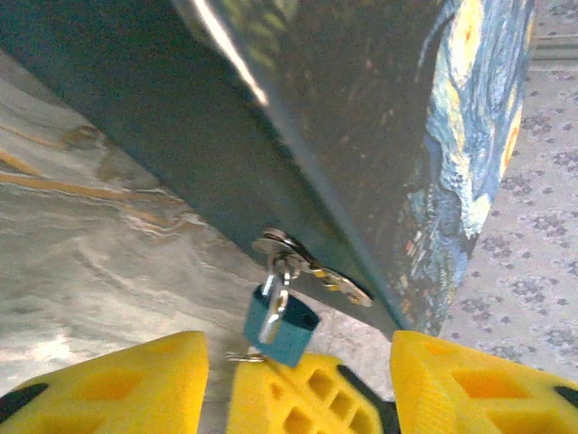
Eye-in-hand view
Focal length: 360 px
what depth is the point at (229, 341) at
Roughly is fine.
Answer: The camera is 16 centimetres from the point at (229, 341).
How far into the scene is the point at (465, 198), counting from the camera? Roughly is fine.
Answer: Somewhere near 13 centimetres.
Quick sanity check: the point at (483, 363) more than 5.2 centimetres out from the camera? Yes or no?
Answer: yes
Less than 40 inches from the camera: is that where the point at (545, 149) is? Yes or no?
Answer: yes
